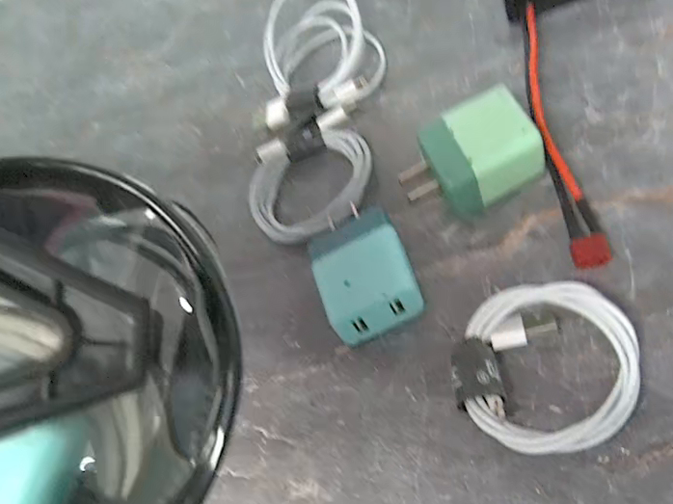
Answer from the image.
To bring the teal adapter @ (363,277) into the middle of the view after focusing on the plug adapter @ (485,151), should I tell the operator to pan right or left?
left
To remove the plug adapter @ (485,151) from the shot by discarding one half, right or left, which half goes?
right
